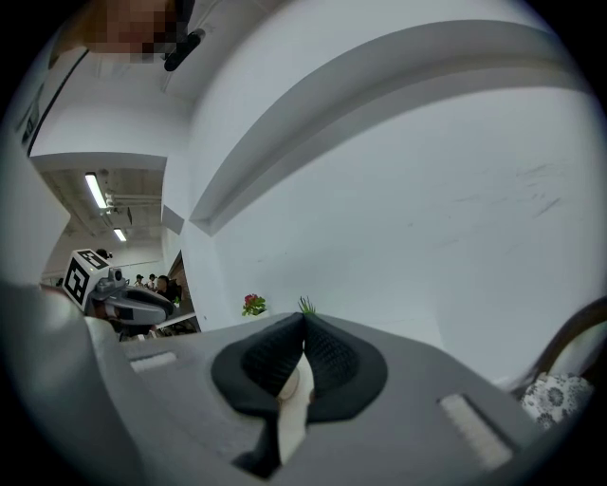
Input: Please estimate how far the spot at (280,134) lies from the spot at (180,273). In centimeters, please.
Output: ~317.0 cm
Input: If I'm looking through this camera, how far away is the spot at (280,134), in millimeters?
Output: It's roughly 477 mm from the lens.
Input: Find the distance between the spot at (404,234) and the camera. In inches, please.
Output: Its depth is about 13.1 in.
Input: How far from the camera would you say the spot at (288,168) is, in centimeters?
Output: Somewhere near 53.2 cm.
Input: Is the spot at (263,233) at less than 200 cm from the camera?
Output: yep
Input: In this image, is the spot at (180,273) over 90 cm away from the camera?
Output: yep
